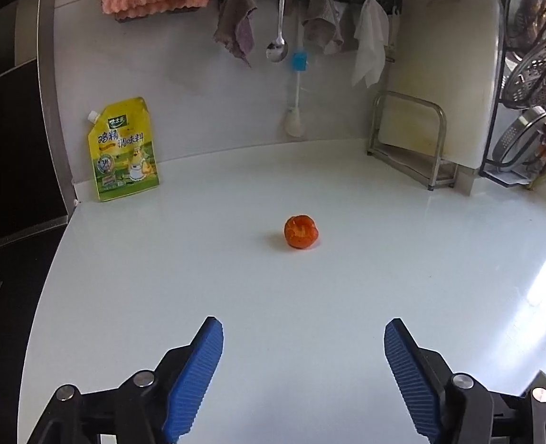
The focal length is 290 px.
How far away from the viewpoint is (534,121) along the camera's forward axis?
349 mm

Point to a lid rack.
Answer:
(492, 125)

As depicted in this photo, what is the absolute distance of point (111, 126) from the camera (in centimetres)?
46.3

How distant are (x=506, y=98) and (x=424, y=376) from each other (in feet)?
1.929

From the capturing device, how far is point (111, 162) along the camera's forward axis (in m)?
0.474

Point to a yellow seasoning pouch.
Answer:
(124, 150)

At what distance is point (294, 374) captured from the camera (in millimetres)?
209

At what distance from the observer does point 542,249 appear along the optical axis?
0.337 m

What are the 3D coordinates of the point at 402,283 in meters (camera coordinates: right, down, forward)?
(0.143, 0.067, 0.294)

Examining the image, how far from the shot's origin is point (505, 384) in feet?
0.547

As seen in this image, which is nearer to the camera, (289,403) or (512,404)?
(512,404)

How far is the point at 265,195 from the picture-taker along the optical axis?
485 millimetres

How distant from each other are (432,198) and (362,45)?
0.332 metres

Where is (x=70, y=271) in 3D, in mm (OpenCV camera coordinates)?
(-277, 58, 320)

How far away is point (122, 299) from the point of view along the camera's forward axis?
0.281 metres

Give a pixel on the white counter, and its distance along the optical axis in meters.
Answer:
(352, 291), 0.288 meters

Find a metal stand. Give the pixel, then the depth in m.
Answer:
(442, 137), 0.452 m

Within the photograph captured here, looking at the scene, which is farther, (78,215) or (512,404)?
(78,215)

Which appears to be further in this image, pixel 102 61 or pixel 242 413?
pixel 102 61

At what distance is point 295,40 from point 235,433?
2.015 ft

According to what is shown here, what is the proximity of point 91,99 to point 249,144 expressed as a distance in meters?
0.340
